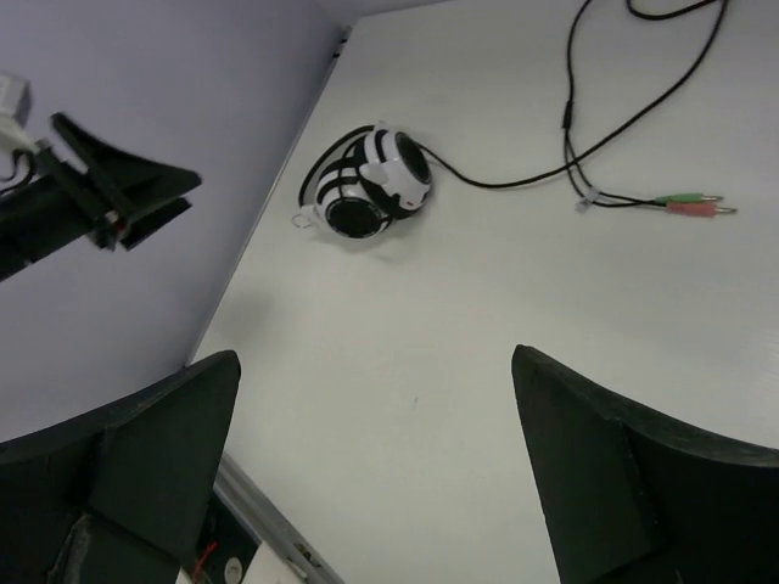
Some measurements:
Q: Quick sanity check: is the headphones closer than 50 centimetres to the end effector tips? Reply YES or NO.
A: YES
